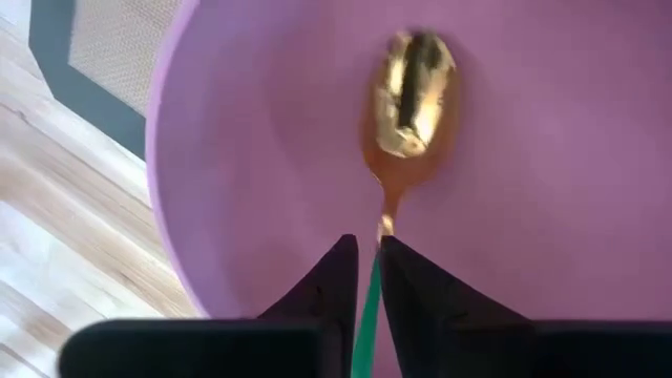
How far ahead of the fingertips is the spoon at pixel (413, 95), measured along the gripper's pointing direction (cm)? No need to be exact. Leave out the unit.
2

Should you shift left or right to be lined up with the spoon at pixel (413, 95)?
right

